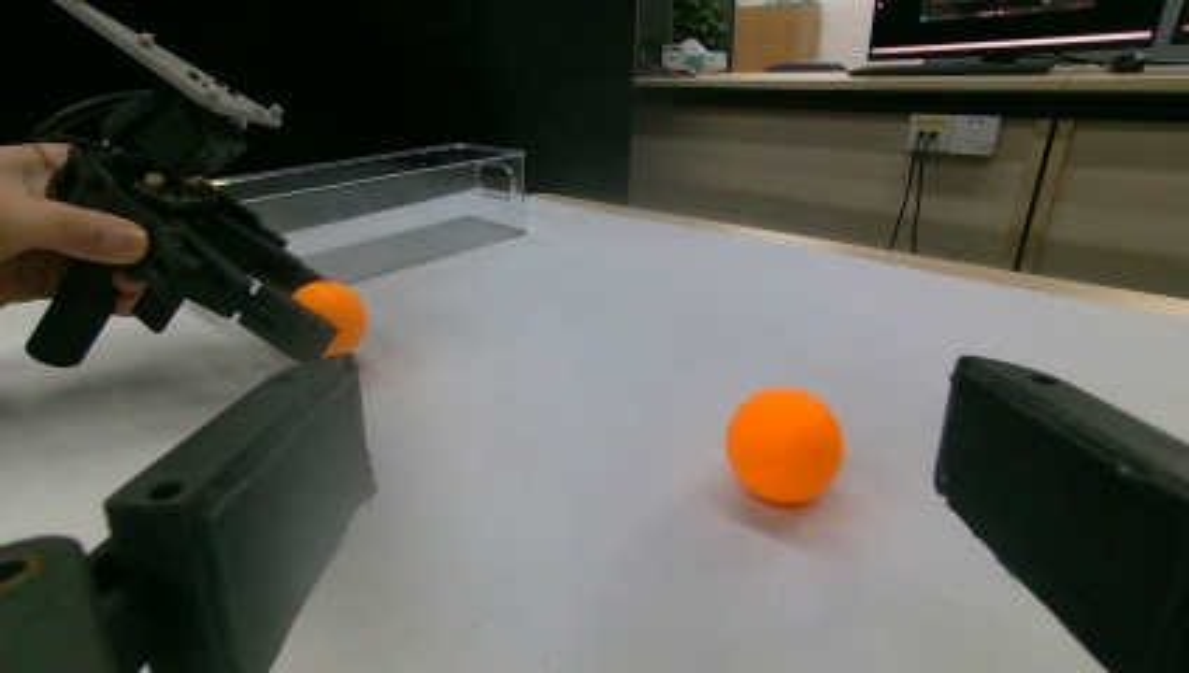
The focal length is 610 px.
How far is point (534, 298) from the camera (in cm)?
40.8
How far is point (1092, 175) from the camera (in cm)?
119.7
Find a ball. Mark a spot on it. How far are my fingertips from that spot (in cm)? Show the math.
Where the fingertips would meet: pixel (641, 371), depth ~ 11.2 cm
Ball: pixel (783, 447), depth ~ 19.6 cm
Ahead = object depth - fingertip depth = 19.6 - 11.2 = 8.4 cm
Right of the fingertips ~ 5.3 cm
Down from the fingertips ~ 2.9 cm
Total distance = sqrt(ahead**2 + right**2 + down**2) = sqrt(8.4**2 + 5.3**2 + 2.9**2) = 10.3 cm
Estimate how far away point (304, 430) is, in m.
0.07
